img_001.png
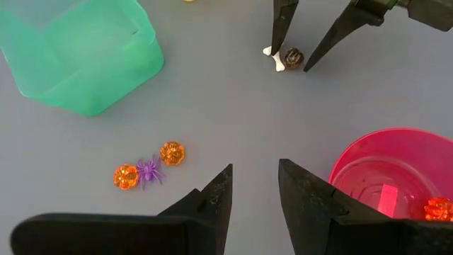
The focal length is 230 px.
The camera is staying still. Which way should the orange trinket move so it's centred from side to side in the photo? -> right
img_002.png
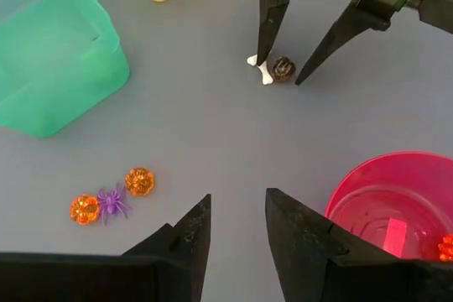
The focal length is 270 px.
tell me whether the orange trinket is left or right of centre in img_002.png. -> left
